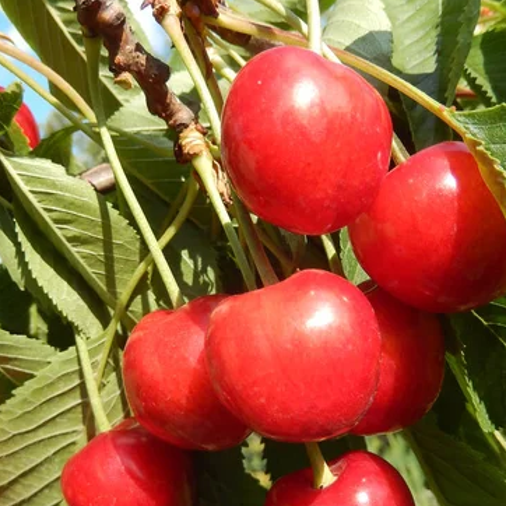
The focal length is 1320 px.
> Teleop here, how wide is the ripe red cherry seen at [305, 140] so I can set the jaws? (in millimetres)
Probably around 23 millimetres.
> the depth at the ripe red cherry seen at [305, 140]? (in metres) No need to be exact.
Depth: 0.16 metres.
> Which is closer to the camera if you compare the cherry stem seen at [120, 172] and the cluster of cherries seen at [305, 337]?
The cluster of cherries.
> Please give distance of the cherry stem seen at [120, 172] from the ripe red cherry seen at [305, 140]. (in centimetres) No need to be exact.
Roughly 4 centimetres in a straight line.
